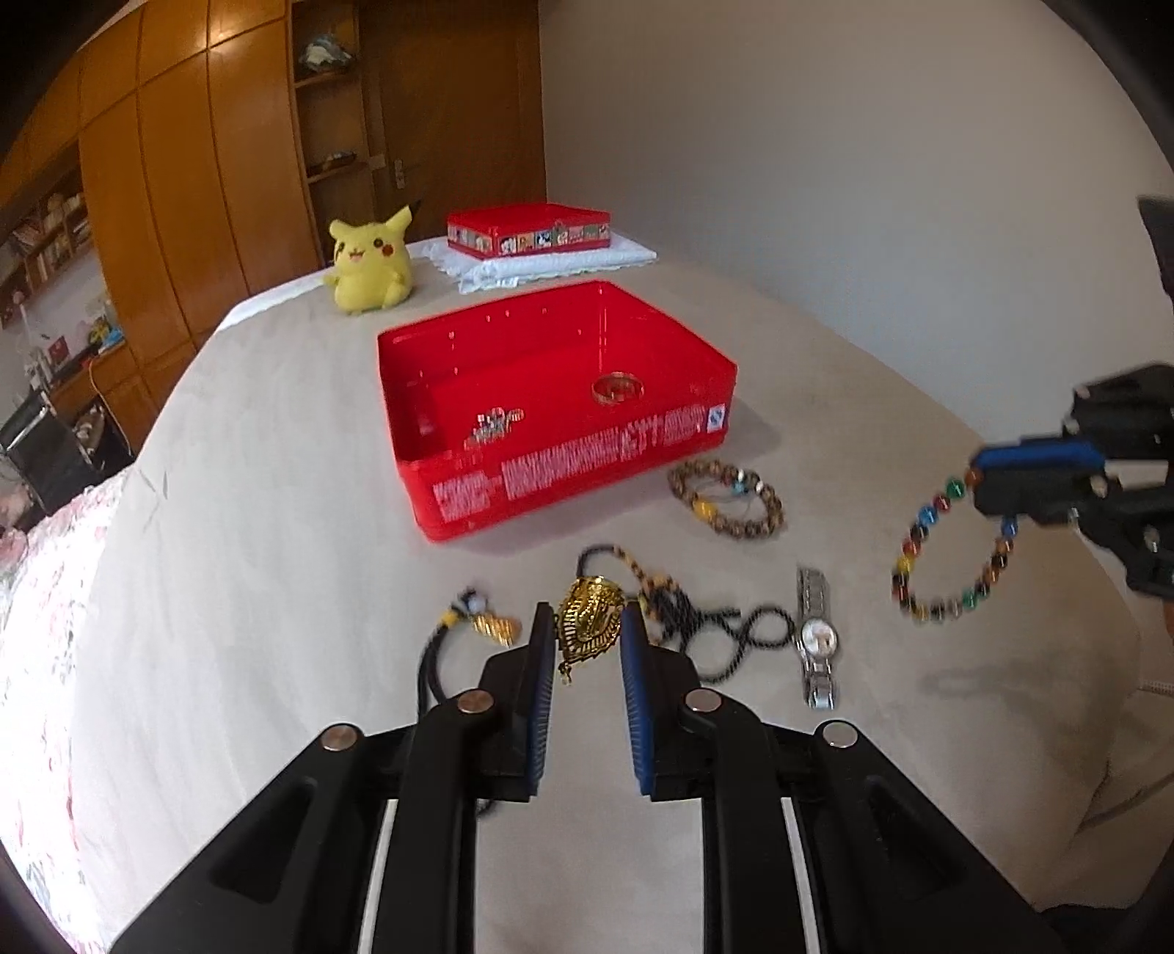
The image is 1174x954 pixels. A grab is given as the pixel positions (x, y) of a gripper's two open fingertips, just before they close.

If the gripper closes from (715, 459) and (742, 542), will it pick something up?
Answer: No

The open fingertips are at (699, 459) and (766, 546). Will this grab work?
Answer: No

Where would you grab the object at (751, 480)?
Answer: [[685, 522], [762, 474]]

